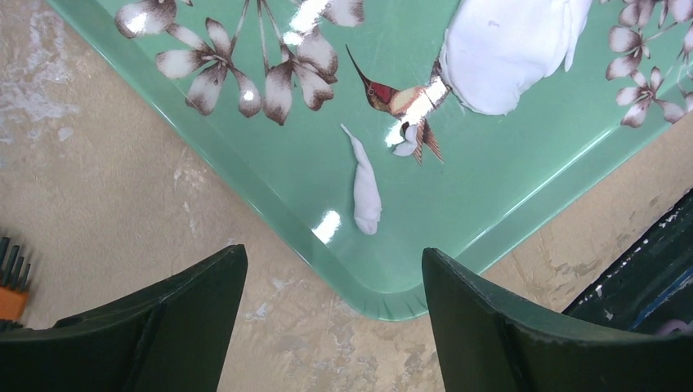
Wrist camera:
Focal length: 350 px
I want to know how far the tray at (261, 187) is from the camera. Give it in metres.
0.193 metres
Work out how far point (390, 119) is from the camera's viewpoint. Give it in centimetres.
19.6 centimetres
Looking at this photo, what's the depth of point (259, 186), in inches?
7.6 inches
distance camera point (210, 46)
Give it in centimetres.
16.6 centimetres
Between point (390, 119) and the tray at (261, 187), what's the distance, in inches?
3.2 inches
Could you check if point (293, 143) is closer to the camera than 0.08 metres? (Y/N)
N
